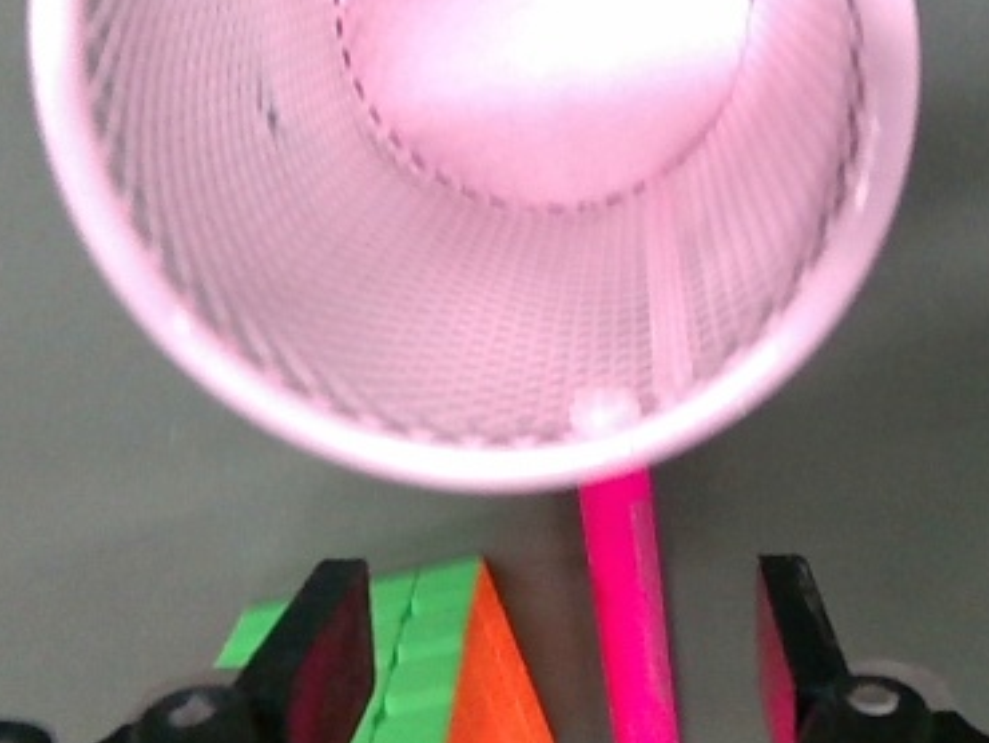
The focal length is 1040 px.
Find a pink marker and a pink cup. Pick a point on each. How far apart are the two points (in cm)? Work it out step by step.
Pink marker: pixel (629, 637), depth ≈ 22.1 cm
Pink cup: pixel (116, 236), depth ≈ 10.6 cm
Gap in the image plane ≈ 9.8 cm
Depth gap = 22.1 - 10.6 = 11.5 cm
Straight-line distance = √(gap in the image plane² + depth gap²) = √(9.8² + 11.5²) = 15.1 cm
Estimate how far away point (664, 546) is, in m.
0.23
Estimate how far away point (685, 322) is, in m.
0.14
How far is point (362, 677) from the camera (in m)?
0.15
